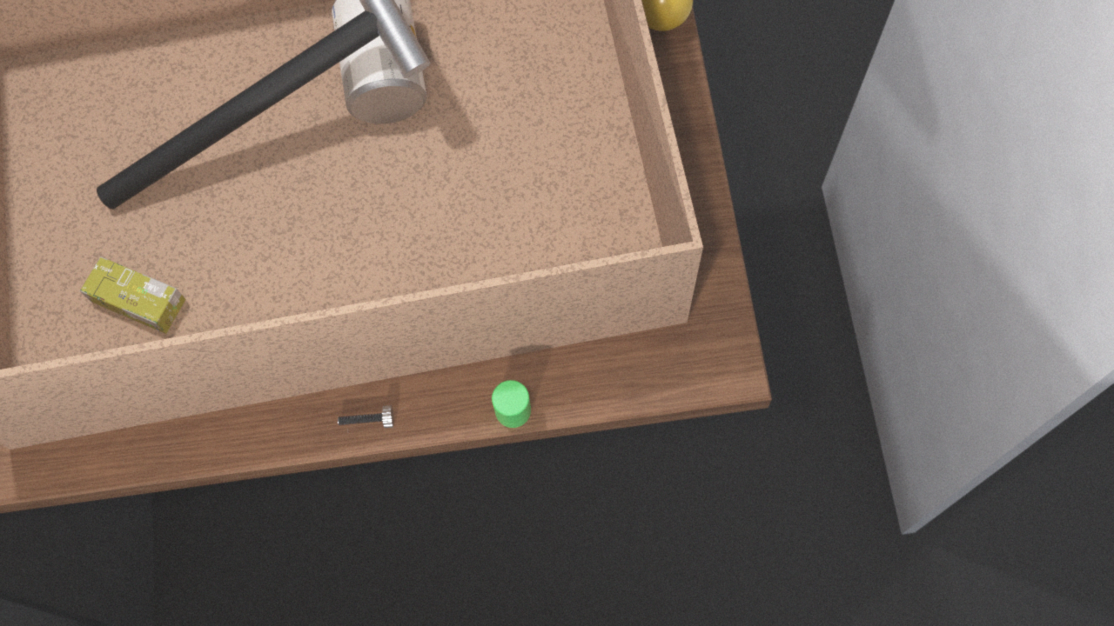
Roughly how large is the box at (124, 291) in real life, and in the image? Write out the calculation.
True size ≈ 8.4 cm
Opposite edges: (89, 276), (177, 313)
Size in pixels = √((177 - 89)² + (313 - 276)²) = 95 px
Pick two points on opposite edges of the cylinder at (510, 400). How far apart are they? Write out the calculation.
True size ≈ 4.0 cm
Opposite edges: (506, 380), (517, 426)
Size in pixels = √((517 - 506)² + (426 - 380)²) = 47 px
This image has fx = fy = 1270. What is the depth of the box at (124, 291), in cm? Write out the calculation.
Distance = focal length × true size / size in pixels = 1270 × 8.4 / 95 = 112.3 cm
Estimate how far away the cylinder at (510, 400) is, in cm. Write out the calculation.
Distance = focal length × true size / size in pixels = 1270 × 4.0 / 47 = 108.1 cm
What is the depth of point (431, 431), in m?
1.093
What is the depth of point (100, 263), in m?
1.121
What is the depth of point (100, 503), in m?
1.710
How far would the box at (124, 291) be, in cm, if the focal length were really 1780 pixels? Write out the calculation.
Distance = focal length × true size / size in pixels = 1780 × 8.4 / 95 = 157.4 cm
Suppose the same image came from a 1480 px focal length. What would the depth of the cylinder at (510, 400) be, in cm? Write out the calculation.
Distance = focal length × true size / size in pixels = 1480 × 4.0 / 47 = 126.0 cm
